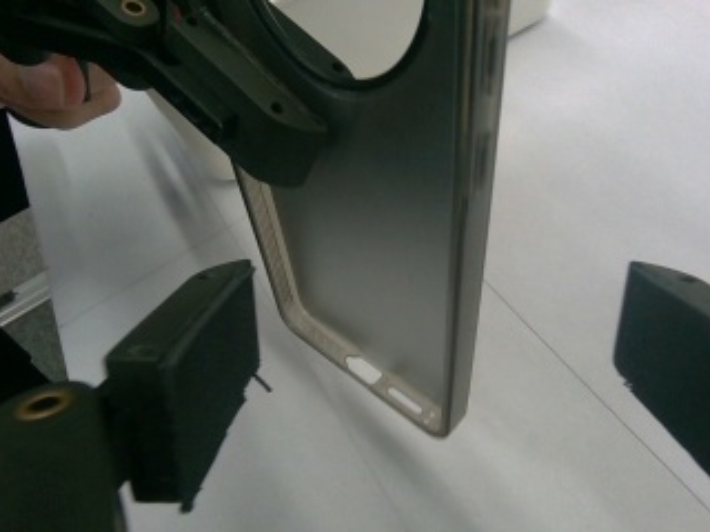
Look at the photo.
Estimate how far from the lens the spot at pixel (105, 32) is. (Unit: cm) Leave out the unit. 11.4
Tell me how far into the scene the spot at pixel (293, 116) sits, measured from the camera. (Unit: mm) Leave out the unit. 115
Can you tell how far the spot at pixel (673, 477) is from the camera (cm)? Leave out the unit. 16.7
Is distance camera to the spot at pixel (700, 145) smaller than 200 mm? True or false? False.
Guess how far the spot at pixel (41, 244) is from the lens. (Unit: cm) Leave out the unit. 33.2
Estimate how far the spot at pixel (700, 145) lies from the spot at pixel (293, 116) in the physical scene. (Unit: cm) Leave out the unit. 23.9
